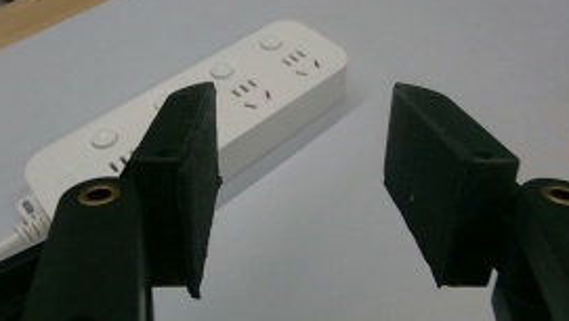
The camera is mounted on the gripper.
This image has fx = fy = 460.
1. The surface at (284, 154) — depth in cm? No need to be exact. Write numbers in words.
Twenty-nine centimetres.
2. Is it the surface at (467, 145) or the surface at (528, 124) that's farther from the camera?
The surface at (528, 124).
3. How much farther away does the surface at (349, 7) sit than the surface at (410, 206) in cm? No need to be exact. Write numbers in words.
Twenty-nine centimetres.
4. Measure the straight-line distance from the surface at (303, 152) to the surface at (410, 206). Answer in cm. No need to be exact. Write numbers in words.
Nineteen centimetres.
5. how far apart the surface at (467, 145) and the surface at (412, 286)
Answer in cm. No need to be exact. Write numbers in words.
Seventeen centimetres.
6. Give the depth of the surface at (303, 152) relative to the camera. Answer in cm. No need to be exact. Write numbers in words.
Twenty-nine centimetres.
